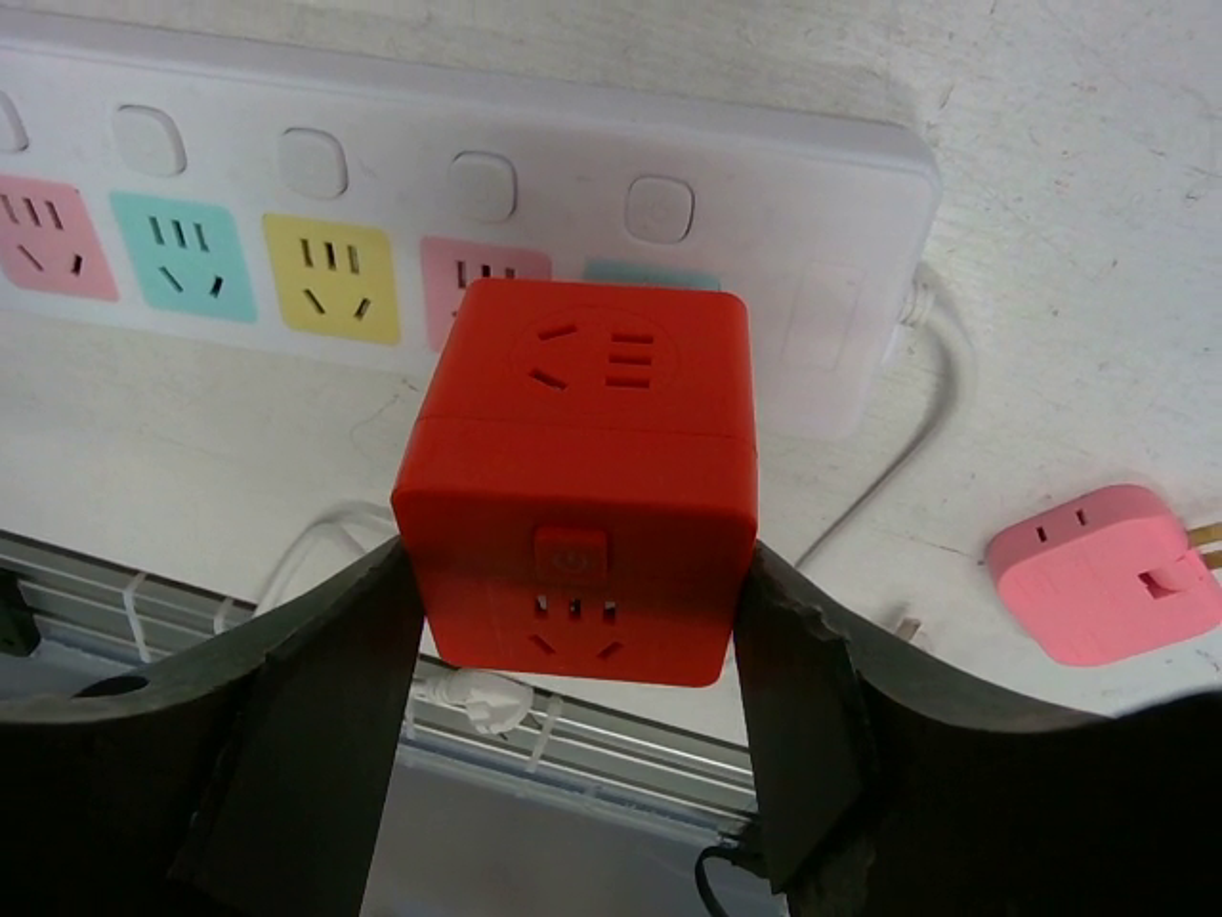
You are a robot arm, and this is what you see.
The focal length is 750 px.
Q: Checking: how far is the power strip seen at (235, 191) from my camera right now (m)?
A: 0.185
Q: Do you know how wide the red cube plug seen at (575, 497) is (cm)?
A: 5.6
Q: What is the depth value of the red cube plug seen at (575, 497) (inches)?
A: 4.6
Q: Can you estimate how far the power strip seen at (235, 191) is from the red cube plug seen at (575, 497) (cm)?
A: 13.4
